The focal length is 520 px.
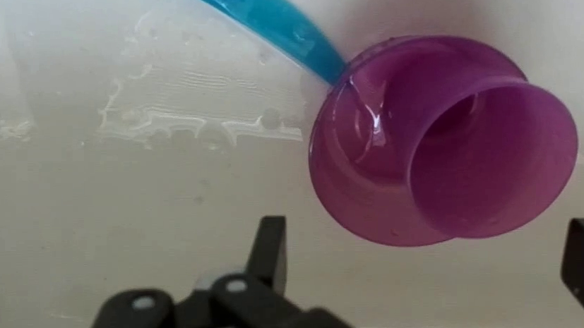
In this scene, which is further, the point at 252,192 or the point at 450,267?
the point at 450,267

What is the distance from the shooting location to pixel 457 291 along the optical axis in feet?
1.207

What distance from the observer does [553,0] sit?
0.885ft

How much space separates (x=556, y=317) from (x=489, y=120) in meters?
0.193

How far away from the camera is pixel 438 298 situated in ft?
1.215

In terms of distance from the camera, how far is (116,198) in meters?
0.328

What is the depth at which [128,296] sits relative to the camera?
0.109 meters

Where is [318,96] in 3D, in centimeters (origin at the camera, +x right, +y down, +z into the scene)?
(1.6, -3.9, 29.6)

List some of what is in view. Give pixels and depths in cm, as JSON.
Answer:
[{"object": "thin blue plastic-looking utensil", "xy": [251, 6], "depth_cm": 27.1}, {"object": "round purple plastic bowl", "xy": [356, 171], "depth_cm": 31.3}, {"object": "narrow purple plastic cup", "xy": [491, 156], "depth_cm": 28.2}]

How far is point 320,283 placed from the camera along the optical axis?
362 mm

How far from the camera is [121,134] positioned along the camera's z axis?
0.307 meters

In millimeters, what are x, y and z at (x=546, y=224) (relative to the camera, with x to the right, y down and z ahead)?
(172, 41, 340)

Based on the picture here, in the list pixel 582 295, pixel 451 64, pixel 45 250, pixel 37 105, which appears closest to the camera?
pixel 582 295

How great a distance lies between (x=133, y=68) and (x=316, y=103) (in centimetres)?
10.2

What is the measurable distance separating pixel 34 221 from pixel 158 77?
5.07 inches

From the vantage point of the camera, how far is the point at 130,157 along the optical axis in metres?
0.314

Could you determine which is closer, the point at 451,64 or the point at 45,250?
the point at 451,64

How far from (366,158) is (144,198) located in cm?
13.9
